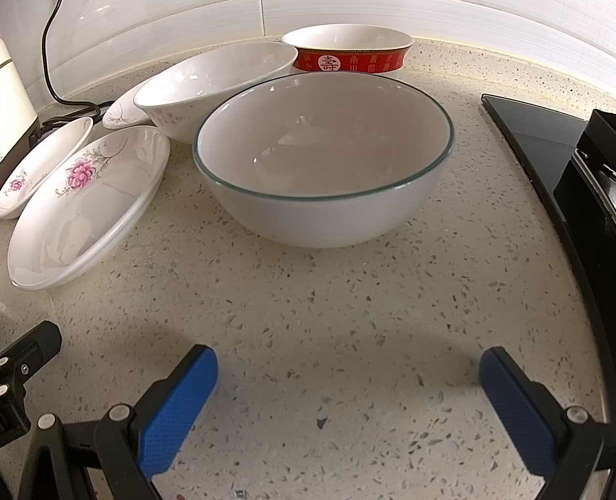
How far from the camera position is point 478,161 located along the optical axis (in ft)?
0.652

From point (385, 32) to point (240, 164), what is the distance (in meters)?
0.238

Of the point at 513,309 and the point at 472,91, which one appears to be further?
the point at 472,91

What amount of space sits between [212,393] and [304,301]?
0.202 feet

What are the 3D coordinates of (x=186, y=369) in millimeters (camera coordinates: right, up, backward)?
(-43, -40, -94)

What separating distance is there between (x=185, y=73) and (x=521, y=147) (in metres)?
0.302

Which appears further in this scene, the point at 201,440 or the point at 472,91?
the point at 472,91

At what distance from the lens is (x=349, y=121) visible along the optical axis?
0.190 m

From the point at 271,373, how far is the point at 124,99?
0.383m

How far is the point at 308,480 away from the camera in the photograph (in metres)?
0.095

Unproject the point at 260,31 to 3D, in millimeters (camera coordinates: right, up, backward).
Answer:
(-76, 310, -351)

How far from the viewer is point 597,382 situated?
92 mm

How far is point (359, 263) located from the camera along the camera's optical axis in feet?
0.508

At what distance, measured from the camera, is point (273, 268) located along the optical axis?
0.523 feet

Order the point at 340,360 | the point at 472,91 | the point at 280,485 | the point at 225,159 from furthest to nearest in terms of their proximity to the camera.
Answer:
the point at 472,91 → the point at 225,159 → the point at 340,360 → the point at 280,485

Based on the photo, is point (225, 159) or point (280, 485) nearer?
point (280, 485)

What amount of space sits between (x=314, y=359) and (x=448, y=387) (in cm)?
5.9

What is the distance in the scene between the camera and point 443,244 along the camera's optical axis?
156mm

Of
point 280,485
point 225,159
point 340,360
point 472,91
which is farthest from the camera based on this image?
point 472,91

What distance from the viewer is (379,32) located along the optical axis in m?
0.269

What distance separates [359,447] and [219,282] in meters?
0.106

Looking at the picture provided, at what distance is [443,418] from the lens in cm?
10.3

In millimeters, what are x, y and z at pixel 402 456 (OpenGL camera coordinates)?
(35, -80, -96)
